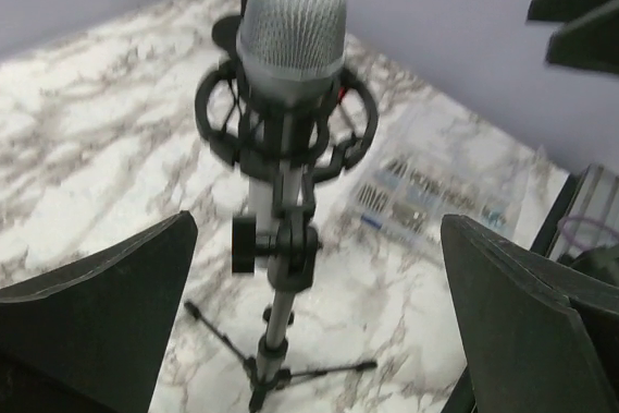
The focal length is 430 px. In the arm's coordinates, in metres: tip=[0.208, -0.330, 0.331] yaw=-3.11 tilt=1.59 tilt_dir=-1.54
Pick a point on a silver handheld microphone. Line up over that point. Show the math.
Silver handheld microphone: at (291, 36)
Where the gripper would land: (309, 267)
Offset right in the image ≈ -0.019 m
Offset up in the image ≈ 0.070 m
Image right, in the arm's axes = (cos(yaw), sin(yaw)) = (cos(-3.11), sin(-3.11)) = (-1.000, -0.032)
Image up, in the arm's axes = (-sin(yaw), cos(yaw)) = (0.032, -1.000)
Move = offset right × image right + offset up × image up = -0.019 × (-1.000, -0.032) + 0.070 × (0.032, -1.000) = (0.021, -0.069) m
Goal = tip + move = (0.208, -0.330) + (0.021, -0.069) = (0.229, -0.399) m
Distance to move = √(0.021² + (-0.069)²) = 0.072 m
Lined up before moving (within 0.02 m)? 0.072 ≥ 0.02, so no
